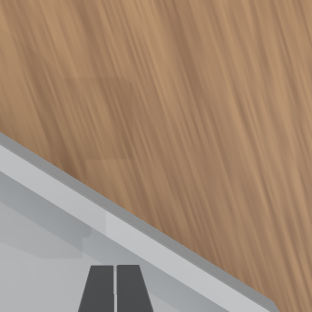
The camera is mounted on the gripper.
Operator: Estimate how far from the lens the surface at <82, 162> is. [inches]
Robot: 6.7 inches
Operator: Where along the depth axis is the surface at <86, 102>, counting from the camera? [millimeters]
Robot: 166 millimeters
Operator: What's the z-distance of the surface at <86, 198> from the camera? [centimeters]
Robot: 15.8 centimeters
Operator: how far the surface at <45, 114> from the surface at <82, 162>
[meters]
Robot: 0.019 meters
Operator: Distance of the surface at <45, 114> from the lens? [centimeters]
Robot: 16.5 centimeters
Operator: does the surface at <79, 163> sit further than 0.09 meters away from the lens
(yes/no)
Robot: Yes
